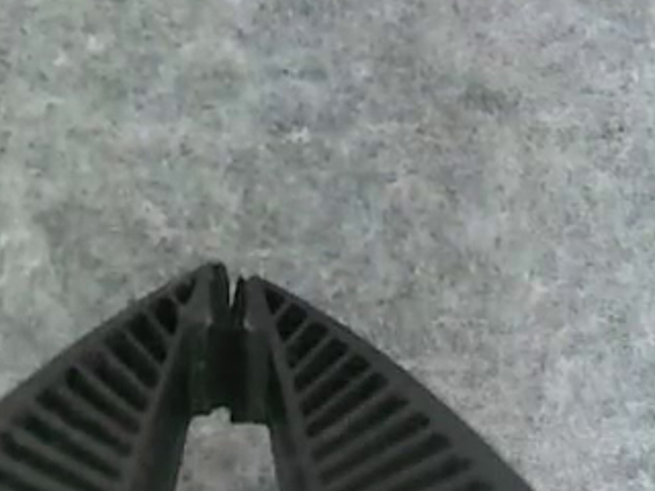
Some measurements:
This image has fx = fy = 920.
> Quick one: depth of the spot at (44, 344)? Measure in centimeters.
around 13.9 centimeters
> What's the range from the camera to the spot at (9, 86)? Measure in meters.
around 0.139 meters
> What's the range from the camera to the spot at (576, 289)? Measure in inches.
around 6.5 inches
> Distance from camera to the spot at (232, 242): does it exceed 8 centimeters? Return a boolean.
true
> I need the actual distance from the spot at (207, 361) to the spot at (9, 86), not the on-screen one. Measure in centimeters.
around 5.4 centimeters
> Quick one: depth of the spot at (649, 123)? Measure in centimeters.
around 17.2 centimeters
